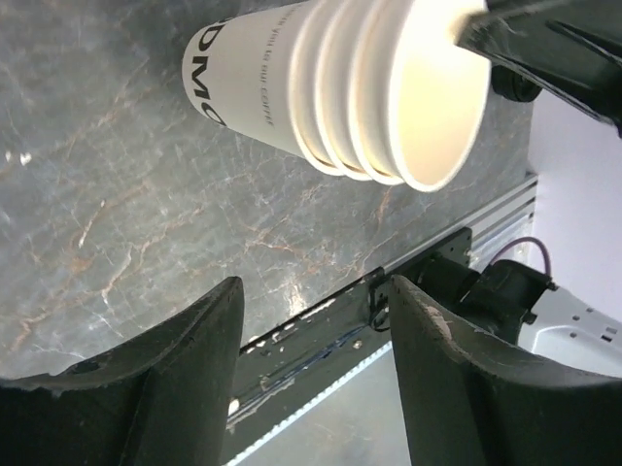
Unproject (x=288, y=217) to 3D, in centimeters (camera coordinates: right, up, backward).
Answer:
(-2.0, 1.3, -37.8)

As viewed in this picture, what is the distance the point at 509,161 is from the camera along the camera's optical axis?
0.61m

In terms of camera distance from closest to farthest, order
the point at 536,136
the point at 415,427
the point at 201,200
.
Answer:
the point at 415,427 < the point at 201,200 < the point at 536,136

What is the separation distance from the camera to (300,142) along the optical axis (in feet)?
0.63

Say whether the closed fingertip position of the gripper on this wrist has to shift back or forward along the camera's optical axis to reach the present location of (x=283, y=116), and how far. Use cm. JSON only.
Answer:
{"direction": "forward", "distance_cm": 4.1}

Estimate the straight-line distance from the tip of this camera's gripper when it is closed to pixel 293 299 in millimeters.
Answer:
268

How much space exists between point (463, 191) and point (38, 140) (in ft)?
1.57

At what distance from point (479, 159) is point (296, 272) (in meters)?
0.32

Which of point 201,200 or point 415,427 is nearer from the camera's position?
point 415,427

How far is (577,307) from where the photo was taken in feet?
1.36

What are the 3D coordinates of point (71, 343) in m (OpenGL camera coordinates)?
(-0.164, -0.075, -0.288)

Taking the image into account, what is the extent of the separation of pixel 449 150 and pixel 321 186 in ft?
0.65

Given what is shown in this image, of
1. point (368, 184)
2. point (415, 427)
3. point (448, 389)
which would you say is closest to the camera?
point (448, 389)

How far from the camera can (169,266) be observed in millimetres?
318

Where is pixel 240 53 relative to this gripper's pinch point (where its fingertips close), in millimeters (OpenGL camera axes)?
(-36, 108, -60)

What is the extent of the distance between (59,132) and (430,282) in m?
0.41

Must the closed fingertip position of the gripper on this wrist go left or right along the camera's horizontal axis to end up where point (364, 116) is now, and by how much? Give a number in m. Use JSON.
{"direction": "right", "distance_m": 0.019}

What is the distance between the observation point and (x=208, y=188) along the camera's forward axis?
1.048 feet

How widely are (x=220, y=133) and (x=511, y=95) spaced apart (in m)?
0.39

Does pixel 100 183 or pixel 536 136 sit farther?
pixel 536 136

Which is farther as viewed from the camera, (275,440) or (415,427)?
(275,440)

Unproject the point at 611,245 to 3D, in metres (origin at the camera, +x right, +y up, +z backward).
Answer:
(0.476, -0.019, -0.649)

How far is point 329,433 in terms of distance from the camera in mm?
519

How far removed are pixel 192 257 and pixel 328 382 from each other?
0.24 m

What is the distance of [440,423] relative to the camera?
0.09 m

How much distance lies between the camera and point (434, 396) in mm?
90

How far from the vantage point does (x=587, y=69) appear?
18.3 cm
